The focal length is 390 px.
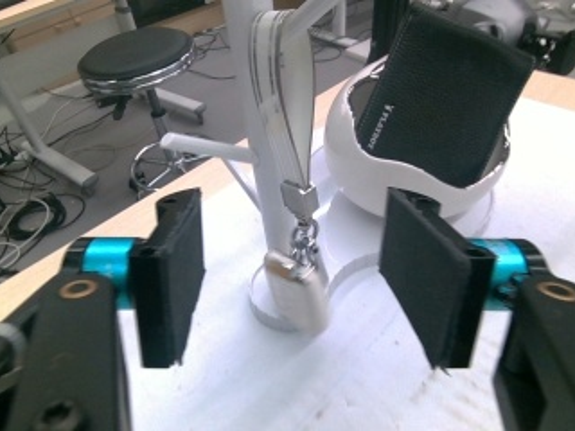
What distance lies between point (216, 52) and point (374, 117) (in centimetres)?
213.1

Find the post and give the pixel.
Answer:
[265, 135]

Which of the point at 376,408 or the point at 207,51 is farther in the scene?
the point at 207,51

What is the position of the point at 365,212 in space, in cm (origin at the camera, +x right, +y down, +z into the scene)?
(6.3, -0.2, 32.5)

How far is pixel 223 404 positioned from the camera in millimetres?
237

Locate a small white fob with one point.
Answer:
[300,297]

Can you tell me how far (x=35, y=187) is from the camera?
4.663ft

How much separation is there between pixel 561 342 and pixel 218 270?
0.885ft

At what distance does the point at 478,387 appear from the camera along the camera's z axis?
0.24 m

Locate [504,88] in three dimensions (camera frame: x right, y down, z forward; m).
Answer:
(0.148, -0.087, 0.278)

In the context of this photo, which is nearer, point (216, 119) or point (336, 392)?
point (336, 392)

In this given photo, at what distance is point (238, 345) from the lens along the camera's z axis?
0.870ft

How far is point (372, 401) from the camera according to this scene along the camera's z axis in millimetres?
235

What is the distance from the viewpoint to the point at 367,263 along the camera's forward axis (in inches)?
11.91

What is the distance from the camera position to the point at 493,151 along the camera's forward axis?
11.58 inches

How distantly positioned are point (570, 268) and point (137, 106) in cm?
187.1

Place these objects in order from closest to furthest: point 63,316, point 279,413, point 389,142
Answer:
point 63,316 → point 279,413 → point 389,142

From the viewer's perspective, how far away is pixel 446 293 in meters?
0.08

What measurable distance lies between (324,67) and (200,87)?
624 millimetres
